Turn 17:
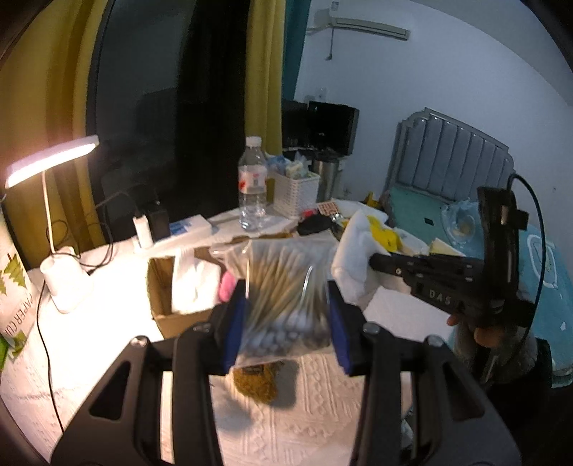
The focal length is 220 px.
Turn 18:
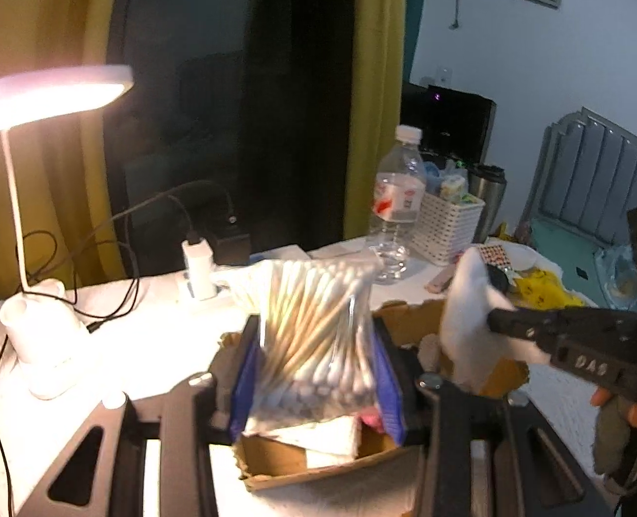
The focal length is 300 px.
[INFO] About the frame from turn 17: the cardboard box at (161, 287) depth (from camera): 12.8 inches
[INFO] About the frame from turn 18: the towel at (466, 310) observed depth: 7.4 inches
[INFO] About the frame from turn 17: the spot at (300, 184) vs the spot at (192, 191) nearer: the spot at (300, 184)
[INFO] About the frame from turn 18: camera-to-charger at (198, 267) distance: 12.0 inches
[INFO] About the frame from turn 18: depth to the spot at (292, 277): 5.2 inches
